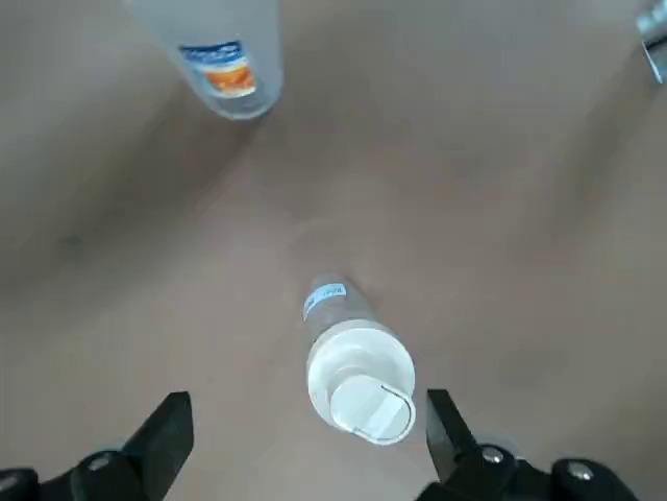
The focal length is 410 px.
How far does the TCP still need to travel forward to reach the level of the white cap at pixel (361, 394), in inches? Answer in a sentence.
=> The forward distance from the fingertips along the approach axis to the white cap at pixel (361, 394) is 1.1 in.
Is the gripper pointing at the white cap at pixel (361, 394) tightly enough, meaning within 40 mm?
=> yes
